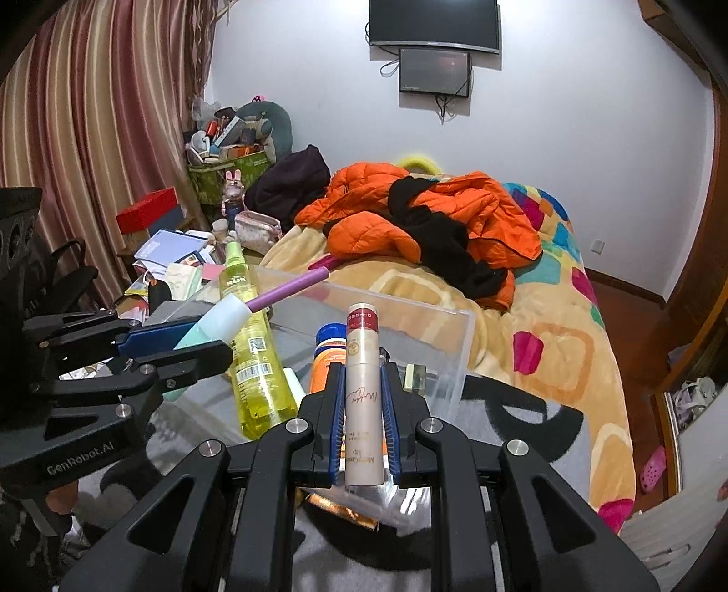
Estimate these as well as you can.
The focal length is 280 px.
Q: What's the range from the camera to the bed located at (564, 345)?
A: 17.2 inches
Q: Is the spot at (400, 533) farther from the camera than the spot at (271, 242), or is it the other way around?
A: the spot at (271, 242)
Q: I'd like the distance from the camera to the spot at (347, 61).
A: 48.5 inches
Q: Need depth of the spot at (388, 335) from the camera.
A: 9.9 inches
